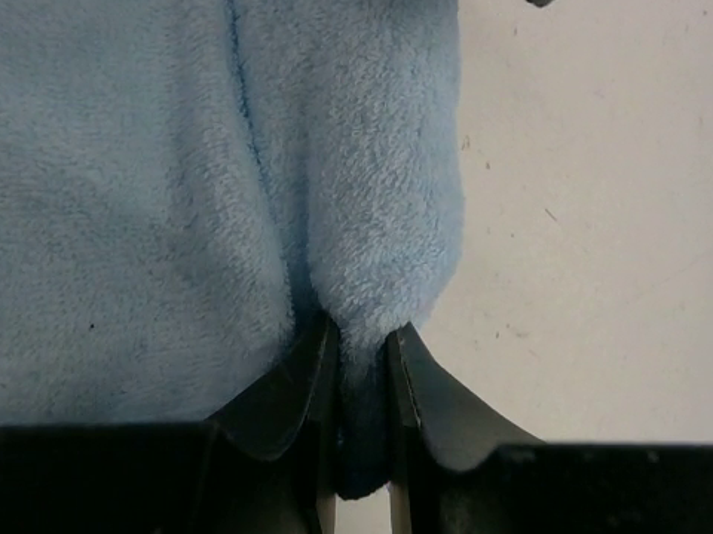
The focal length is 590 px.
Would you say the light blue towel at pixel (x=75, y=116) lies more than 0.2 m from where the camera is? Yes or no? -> no
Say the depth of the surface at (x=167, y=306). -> It's roughly 0.136 m from the lens.
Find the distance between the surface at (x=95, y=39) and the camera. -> I'd estimate 0.132 m.
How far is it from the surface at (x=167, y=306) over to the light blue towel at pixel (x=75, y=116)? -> 0.046 m or so.
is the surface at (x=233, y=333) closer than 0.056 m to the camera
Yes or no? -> no
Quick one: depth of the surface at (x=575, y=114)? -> 0.283 m, roughly.
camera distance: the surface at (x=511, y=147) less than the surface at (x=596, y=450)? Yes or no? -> no
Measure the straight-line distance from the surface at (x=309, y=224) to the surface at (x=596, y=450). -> Around 0.106 m.
